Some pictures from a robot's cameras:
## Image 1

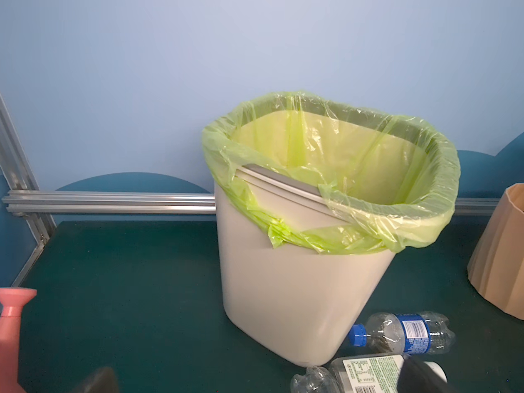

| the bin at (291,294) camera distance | 33.1cm |
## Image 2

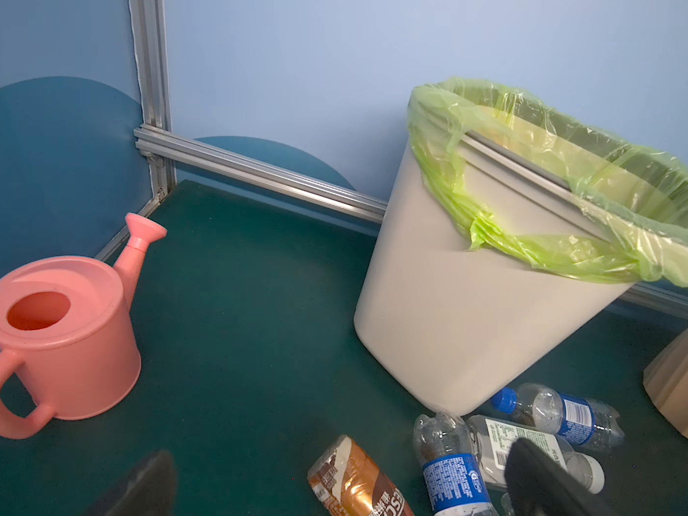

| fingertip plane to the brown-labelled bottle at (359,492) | 11.4cm |
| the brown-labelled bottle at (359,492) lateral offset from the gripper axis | Right 2.4cm |
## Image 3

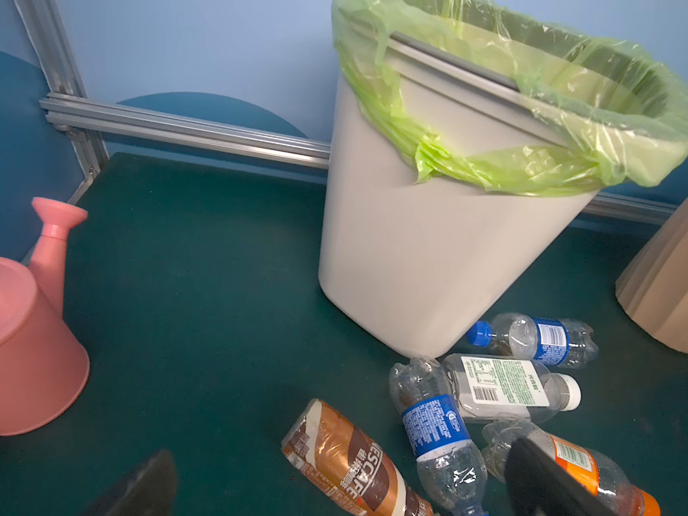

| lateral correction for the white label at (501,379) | Right 19.4cm |
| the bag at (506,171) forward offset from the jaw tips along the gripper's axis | 15.2cm |
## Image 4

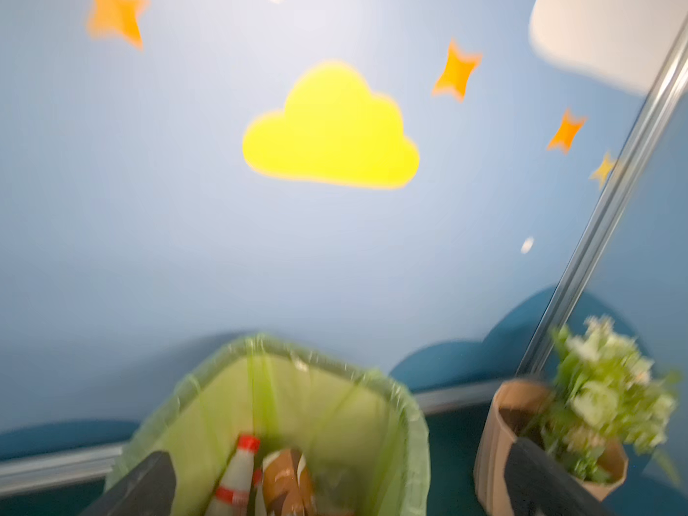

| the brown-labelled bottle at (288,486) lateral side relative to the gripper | Left |
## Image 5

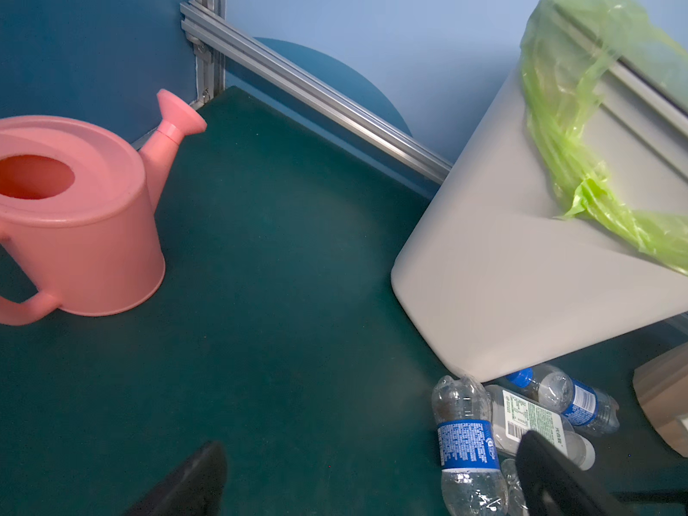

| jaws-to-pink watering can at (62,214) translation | Left 18.2cm, up 4.6cm, forward 11.6cm |
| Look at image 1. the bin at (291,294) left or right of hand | Right |
